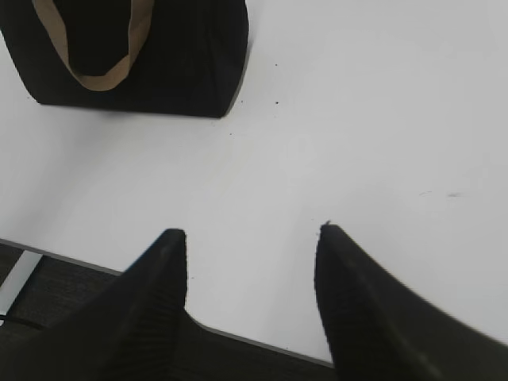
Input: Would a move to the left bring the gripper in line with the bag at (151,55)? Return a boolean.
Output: True
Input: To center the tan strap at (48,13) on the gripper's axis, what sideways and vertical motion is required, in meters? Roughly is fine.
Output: Left by 0.21 m, up by 0.06 m
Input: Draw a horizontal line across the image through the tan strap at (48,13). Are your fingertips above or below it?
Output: Below
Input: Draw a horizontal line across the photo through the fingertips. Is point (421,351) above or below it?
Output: Below
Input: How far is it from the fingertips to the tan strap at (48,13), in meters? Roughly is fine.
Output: 0.42 m
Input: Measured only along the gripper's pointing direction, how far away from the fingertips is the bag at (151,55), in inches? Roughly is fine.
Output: 14 in
